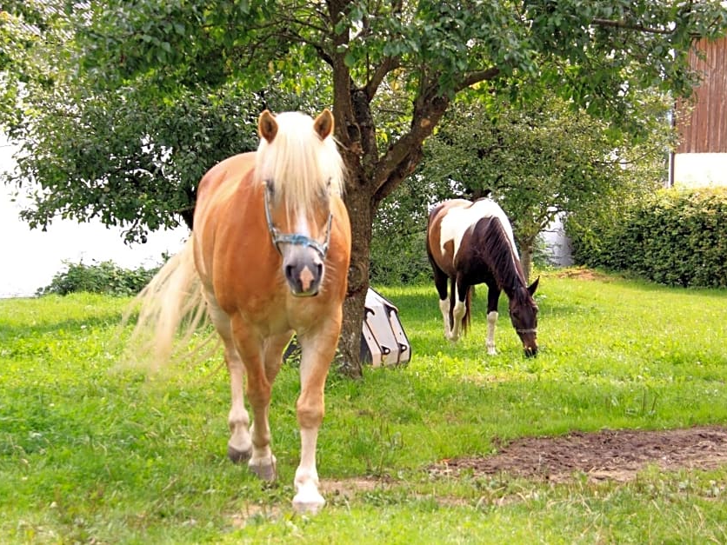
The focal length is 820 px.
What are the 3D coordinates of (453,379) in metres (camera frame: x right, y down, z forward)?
(0.87, 1.04, 7.98)

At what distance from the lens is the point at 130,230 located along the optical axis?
12.7 metres

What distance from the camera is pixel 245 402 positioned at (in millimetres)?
6521

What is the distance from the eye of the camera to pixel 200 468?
479 cm

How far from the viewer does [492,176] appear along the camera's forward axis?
13.7m

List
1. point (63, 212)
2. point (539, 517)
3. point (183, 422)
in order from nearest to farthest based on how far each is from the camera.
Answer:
point (539, 517), point (183, 422), point (63, 212)

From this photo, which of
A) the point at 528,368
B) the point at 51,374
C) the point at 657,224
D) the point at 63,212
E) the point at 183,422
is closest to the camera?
the point at 183,422

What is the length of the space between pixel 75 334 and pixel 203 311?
4216 millimetres

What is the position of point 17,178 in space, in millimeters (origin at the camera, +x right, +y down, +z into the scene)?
(-5421, -1473, 12782)

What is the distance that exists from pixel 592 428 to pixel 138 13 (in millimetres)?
4424

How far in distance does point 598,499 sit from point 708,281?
16.8 m

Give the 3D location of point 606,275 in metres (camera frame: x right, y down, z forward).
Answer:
(6.70, 0.07, 22.73)

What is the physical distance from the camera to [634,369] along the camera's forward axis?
8.55m

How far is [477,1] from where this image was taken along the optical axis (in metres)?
5.64

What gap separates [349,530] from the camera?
3716 mm

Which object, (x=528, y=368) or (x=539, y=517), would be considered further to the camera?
(x=528, y=368)

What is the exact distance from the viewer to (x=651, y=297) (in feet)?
57.3

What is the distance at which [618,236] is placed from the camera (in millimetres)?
22457

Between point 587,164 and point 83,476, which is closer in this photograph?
point 83,476

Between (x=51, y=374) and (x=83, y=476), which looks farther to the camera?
(x=51, y=374)

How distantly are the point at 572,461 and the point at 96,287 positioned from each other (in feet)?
40.6

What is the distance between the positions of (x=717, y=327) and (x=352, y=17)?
29.1ft

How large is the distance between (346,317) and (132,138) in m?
5.83
